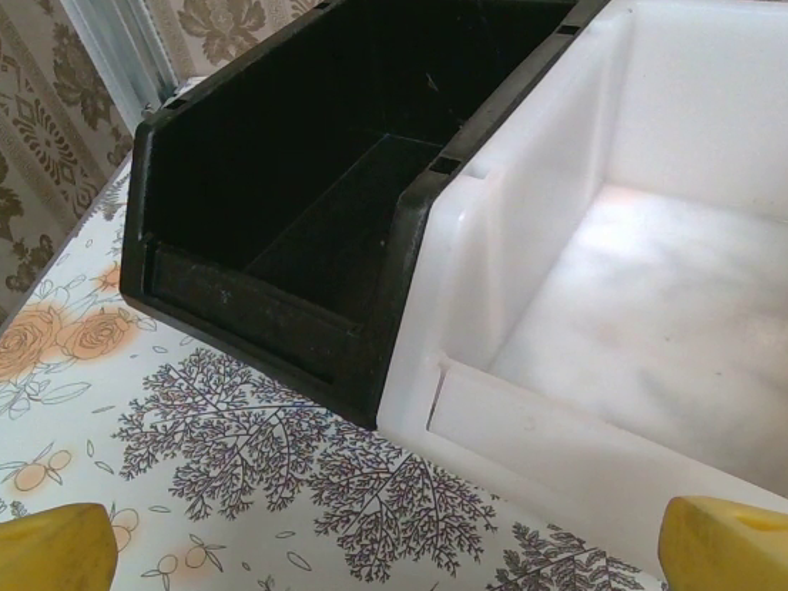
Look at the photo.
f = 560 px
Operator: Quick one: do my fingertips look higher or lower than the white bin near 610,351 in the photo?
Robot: Lower.
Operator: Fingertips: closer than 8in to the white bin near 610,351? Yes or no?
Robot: Yes.
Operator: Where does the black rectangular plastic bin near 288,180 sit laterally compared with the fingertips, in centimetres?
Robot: Left 4.4cm.
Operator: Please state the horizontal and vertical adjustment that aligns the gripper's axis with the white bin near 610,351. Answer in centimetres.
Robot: Right 8.1cm / down 2.3cm.
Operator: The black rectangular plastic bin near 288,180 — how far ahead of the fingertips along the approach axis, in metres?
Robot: 0.193m.
